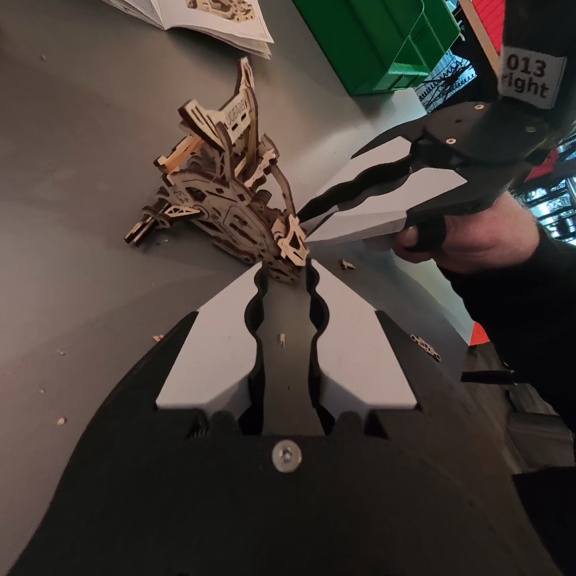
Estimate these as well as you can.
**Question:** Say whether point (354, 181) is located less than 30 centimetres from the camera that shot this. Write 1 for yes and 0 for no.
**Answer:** 1

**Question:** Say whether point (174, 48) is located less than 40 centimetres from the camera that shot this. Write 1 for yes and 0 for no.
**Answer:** 1

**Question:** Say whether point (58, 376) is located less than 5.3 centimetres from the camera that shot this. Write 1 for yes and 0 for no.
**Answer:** 0

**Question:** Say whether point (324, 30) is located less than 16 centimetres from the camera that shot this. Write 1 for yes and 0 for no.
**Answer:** 0

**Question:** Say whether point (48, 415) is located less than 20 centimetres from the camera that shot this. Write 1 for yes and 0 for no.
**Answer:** 1

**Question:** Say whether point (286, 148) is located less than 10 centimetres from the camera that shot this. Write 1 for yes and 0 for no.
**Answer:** 0

